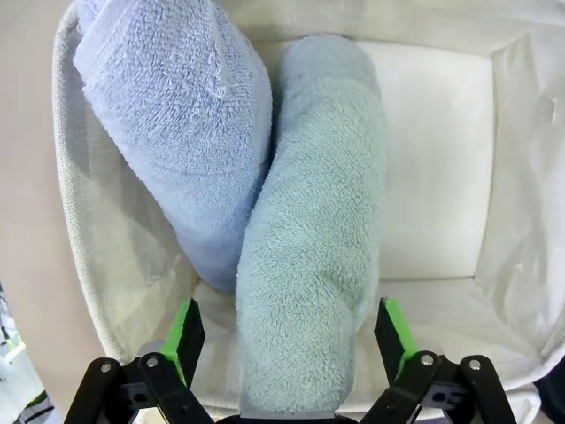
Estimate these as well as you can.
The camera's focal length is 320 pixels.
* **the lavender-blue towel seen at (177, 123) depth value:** 11 centimeters
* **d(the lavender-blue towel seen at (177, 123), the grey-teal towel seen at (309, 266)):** 7 centimeters
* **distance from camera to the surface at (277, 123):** 18 centimeters
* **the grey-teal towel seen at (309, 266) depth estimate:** 12 centimeters
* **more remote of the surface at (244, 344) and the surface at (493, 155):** the surface at (493, 155)
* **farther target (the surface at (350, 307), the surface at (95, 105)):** the surface at (350, 307)
